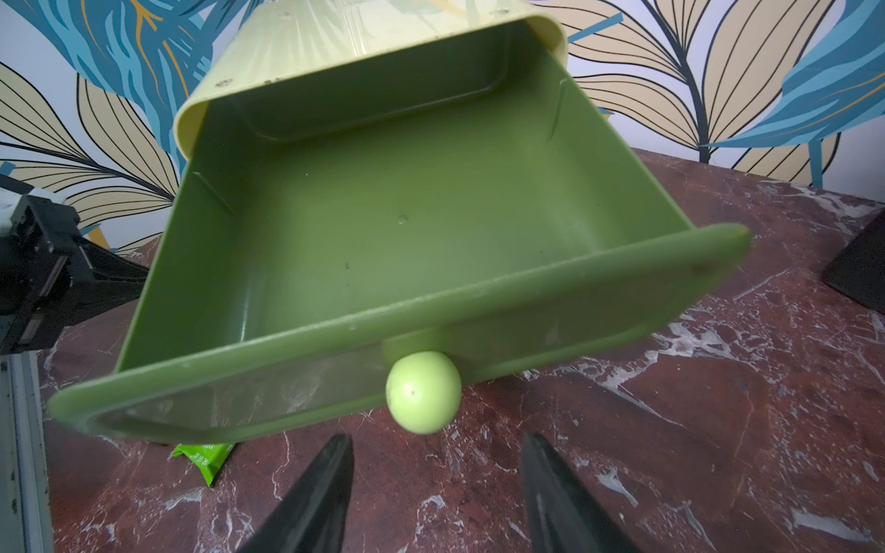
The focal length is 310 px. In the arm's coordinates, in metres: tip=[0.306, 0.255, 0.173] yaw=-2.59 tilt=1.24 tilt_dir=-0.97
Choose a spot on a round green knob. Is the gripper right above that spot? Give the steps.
Round green knob: at (422, 379)
Going straight down, the gripper lands at: (437, 449)
Gap right in the picture ≈ -0.002 m
Gap up in the picture ≈ 0.010 m
Picture right, in the arm's axes = (cos(yaw), sin(yaw)) = (cos(-2.59), sin(-2.59)) = (-0.852, -0.524)
Picture up, in the arm's axes = (-sin(yaw), cos(yaw)) = (0.524, -0.852)
Move = gap right * picture right + gap up * picture up = -0.002 * (-0.852, -0.524) + 0.010 * (0.524, -0.852) = (0.007, -0.007) m
Goal = tip + move = (0.306, 0.255) + (0.007, -0.007) = (0.313, 0.248) m
Distance to move = sqrt(0.007^2 + (-0.007)^2) = 0.010 m
Lined up (within 0.02 m)? 0.010 < 0.02, so yes
